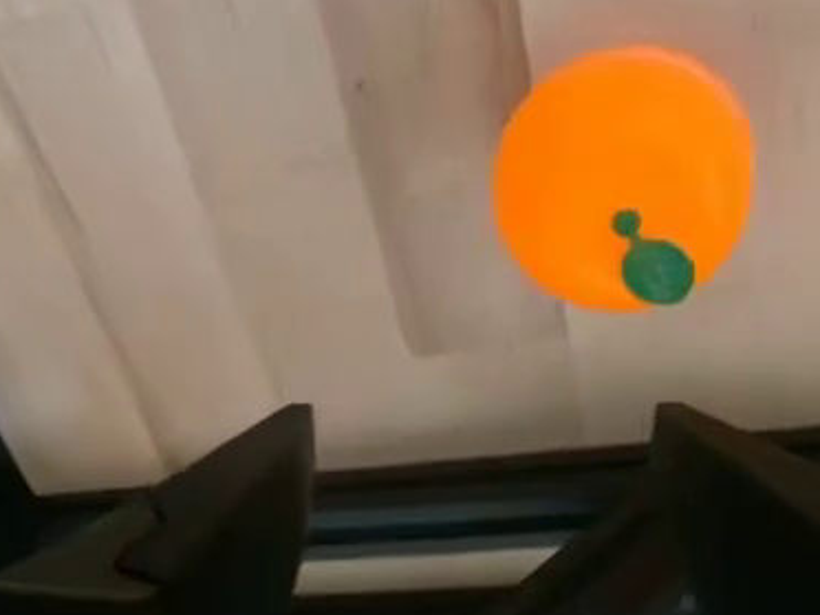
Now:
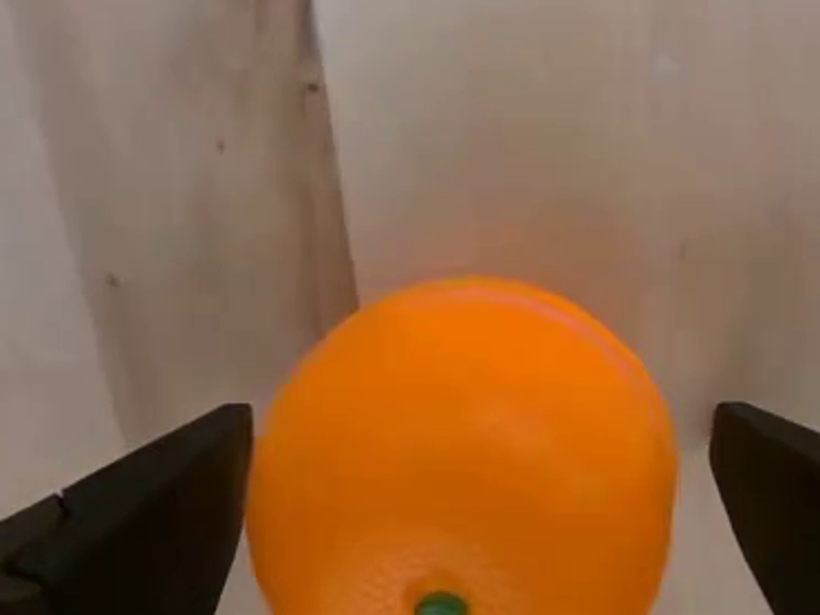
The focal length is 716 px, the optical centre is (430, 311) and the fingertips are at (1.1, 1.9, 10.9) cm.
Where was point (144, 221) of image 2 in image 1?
[382, 41]
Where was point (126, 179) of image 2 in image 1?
[369, 13]
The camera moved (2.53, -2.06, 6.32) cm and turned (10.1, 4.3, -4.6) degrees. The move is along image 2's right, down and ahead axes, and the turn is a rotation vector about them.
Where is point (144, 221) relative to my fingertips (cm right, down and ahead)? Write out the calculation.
In image 1: (382, 41)
Lens distortion: small
Without the rotation = (382, 41) rotated by (-10.1, -4.3, 4.6) degrees = (347, 171)
Disparity in x = 347 - 144 = 203 px
Pixels from centre = 347 - 430 = -83 px
Depth = (focal length · move right - pixels from centre · move ahead) / disparity = (716 · 2.53 - (-83) · 6.32) / 203 = (1811.48 - (-524.56)) / 203 = 2336.04 / 203 = 11.5 cm
Right of the camera = (x - centre x) · depth / focal length = (144 - 430) · 11.5 / 716 = -4.6 cm
Down from the camera = (y - centre y) · depth / focal length = (221 - 311) · 11.5 / 716 = -1.4 cm
From the fingertips = (right, down, depth) - fingertips = (-4.6, -1.4, 11.5) - (1.1, 1.9, 10.9) = (-5.7, -3.3, 0.6) cm
Between the fingers? no
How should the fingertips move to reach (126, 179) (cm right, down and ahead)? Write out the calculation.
In image 1: (369, 13)
Lens distortion: small
Without the rotation = (369, 13) rotated by (-10.1, -4.3, 4.6) degrees = (337, 145)
Disparity in x = 337 - 126 = 211 px
Pixels from centre = 337 - 430 = -93 px
Depth = (focal length · move right - pixels from centre · move ahead) / disparity = (716 · 2.53 - (-93) · 6.32) / 211 = (1811.48 - (-587.76)) / 211 = 2399.24 / 211 = 11.4 cm
Right of the camera = (x - centre x) · depth / focal length = (126 - 430) · 11.4 / 716 = -4.8 cm
Down from the camera = (y - centre y) · depth / focal length = (179 - 311) · 11.4 / 716 = -2.1 cm
From the fingertips = (right, down, depth) - fingertips = (-4.8, -2.1, 11.4) - (1.1, 1.9, 10.9) = (-5.9, -4.0, 0.5) cm
Between the fingers? no
